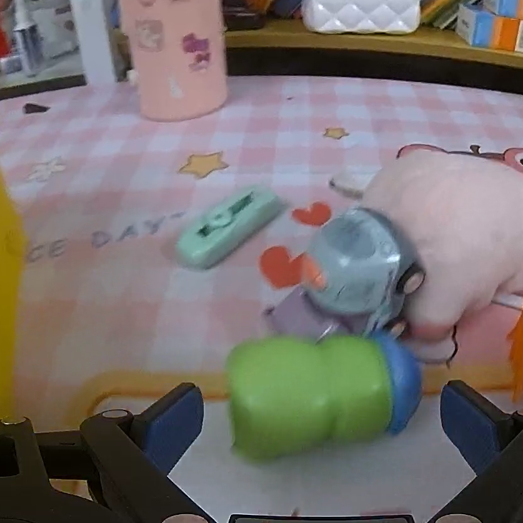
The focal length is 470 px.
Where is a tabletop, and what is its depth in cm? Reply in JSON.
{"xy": [384, 127], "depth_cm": 38.9}
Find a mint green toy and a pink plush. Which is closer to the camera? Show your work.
Mint green toy: pixel (228, 227), depth: about 26.4 cm
Pink plush: pixel (465, 234), depth: about 19.7 cm
Compare the depths: 19.7 < 26.4
Closer: pink plush
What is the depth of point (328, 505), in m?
0.171
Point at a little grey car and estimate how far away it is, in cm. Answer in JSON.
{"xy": [359, 271], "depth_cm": 18.3}
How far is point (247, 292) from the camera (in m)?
0.250
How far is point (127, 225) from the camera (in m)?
0.287
